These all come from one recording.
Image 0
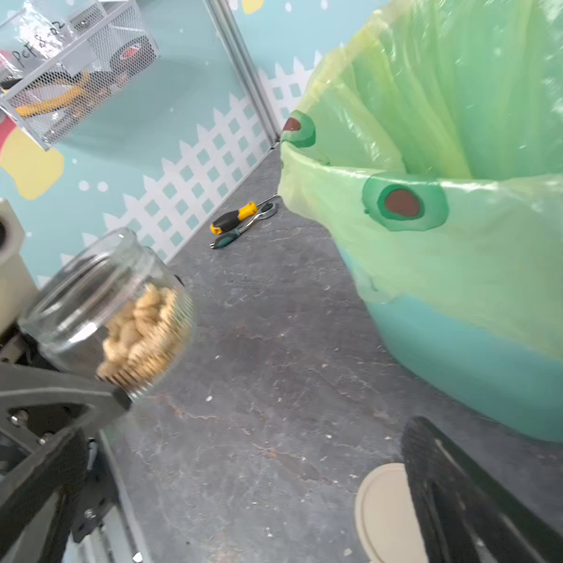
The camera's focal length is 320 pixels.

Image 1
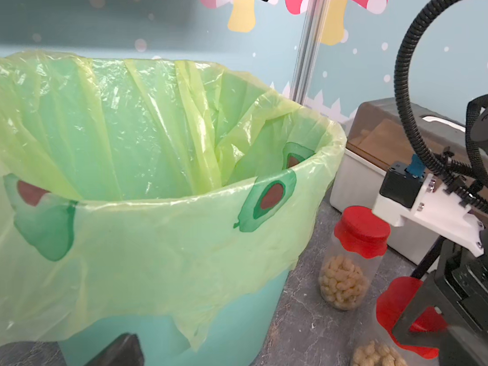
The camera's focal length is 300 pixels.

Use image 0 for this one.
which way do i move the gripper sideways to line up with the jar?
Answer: Left.
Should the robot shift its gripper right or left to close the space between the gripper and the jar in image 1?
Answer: Right.
